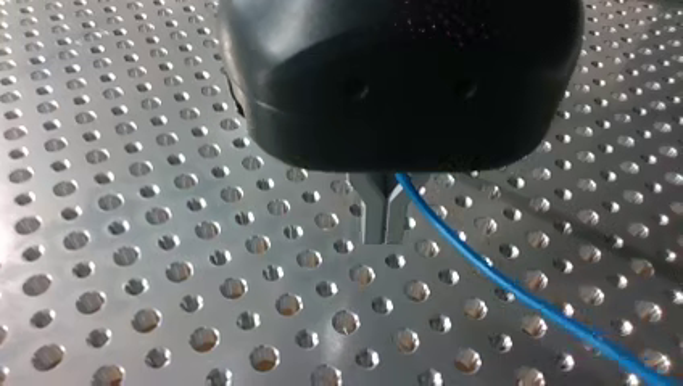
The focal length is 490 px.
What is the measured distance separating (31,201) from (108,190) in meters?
0.028

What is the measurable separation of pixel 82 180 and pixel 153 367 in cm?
8.8

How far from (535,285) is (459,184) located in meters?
0.054

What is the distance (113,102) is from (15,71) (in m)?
0.057

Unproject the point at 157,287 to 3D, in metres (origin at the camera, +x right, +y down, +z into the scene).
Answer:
(-0.064, 0.027, 0.165)

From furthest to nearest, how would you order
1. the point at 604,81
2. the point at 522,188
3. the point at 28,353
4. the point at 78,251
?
the point at 604,81, the point at 522,188, the point at 78,251, the point at 28,353

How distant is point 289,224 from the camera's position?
0.616 feet

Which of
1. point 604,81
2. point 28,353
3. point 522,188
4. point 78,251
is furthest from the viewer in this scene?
point 604,81

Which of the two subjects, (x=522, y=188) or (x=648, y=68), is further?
(x=648, y=68)

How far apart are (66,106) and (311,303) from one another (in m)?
0.151

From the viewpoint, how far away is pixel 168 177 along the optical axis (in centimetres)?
19.9

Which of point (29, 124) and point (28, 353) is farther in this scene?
point (29, 124)

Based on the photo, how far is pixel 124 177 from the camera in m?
0.197

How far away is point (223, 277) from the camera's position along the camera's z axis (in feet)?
0.556

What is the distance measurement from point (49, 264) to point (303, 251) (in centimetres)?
8.7

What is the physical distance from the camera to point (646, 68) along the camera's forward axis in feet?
0.957

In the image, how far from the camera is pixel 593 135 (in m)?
0.241

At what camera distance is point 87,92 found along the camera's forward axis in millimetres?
232

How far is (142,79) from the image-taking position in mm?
242

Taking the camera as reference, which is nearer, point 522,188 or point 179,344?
point 179,344

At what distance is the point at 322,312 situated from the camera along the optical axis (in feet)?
0.537

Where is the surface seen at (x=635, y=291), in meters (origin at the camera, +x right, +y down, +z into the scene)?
(0.106, 0.031, 0.180)

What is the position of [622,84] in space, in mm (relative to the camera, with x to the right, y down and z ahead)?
(154, -69, 275)
